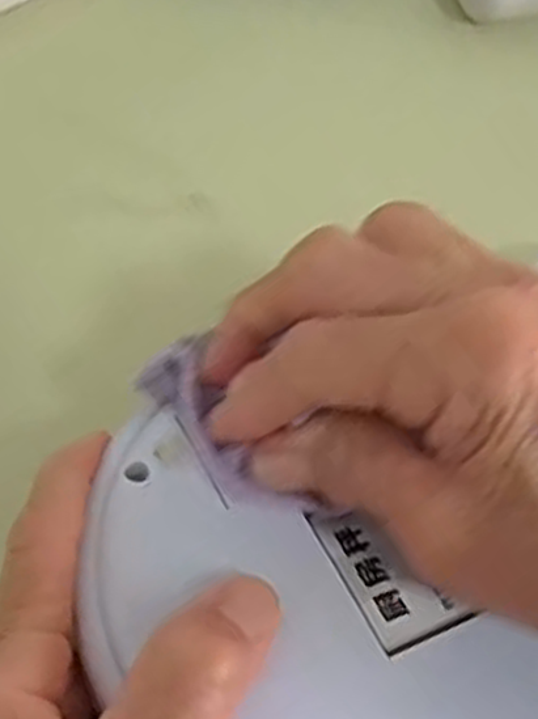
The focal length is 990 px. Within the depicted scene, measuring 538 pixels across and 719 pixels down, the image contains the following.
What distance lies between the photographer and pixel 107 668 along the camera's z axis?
0.748ft

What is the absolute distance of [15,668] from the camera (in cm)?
21.3

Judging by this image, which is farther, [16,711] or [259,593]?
[259,593]

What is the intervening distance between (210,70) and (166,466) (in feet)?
0.721

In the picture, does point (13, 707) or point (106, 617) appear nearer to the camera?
point (13, 707)

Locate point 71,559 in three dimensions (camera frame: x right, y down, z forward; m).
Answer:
(-0.049, 0.049, 0.238)

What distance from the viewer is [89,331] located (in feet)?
1.149

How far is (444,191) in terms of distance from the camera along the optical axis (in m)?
0.399

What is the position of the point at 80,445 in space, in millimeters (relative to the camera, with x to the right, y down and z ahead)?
(-51, 23, 265)

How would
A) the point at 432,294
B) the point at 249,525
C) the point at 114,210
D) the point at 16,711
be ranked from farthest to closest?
1. the point at 114,210
2. the point at 249,525
3. the point at 432,294
4. the point at 16,711

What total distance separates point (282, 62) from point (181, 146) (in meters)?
0.059

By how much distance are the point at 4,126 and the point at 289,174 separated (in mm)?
115

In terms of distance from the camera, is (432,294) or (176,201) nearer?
(432,294)

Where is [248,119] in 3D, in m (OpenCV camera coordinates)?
(-0.009, -0.095, 0.411)

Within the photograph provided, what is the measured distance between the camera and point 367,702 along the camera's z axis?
23.0 centimetres

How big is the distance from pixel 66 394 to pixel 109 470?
88 mm

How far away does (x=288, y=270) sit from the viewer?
0.816 feet

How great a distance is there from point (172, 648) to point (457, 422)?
0.257ft

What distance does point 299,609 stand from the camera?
24.1 centimetres

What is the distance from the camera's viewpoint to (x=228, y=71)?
423 mm

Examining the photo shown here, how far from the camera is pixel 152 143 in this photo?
1.318 ft

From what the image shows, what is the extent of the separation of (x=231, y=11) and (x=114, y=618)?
298 mm

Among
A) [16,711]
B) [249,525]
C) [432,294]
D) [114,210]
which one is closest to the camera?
[16,711]
